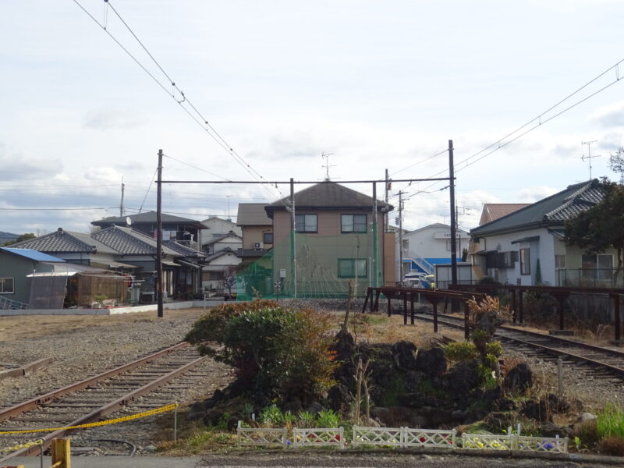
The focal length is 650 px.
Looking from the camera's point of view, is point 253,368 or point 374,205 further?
point 374,205

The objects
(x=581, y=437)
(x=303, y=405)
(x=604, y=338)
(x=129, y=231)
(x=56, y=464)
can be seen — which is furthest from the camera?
(x=129, y=231)

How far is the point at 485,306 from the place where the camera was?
37.2 ft

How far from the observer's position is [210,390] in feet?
39.7

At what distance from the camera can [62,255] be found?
141 feet

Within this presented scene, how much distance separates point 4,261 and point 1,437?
31229 mm

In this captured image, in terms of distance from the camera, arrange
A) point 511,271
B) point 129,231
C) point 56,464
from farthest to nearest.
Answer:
point 129,231, point 511,271, point 56,464

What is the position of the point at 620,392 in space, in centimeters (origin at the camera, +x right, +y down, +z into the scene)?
(519, 267, 1098)

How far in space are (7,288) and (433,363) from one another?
3243 centimetres

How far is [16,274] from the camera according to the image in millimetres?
36844

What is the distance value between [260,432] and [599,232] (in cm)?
2064

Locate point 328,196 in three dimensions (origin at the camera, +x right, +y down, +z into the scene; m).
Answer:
(1.21, -2.67, 47.12)

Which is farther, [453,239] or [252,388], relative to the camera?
[453,239]

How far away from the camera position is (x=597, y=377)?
12531mm

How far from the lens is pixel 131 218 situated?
7269cm

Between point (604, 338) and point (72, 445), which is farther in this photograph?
point (604, 338)

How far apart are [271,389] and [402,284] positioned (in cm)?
3167

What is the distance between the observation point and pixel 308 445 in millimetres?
7398

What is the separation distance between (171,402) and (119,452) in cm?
332

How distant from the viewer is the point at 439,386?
1051cm

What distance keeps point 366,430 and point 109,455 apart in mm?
2959

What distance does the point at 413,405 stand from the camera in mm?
10164

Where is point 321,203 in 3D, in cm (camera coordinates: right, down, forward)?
(69, -218, 4622)
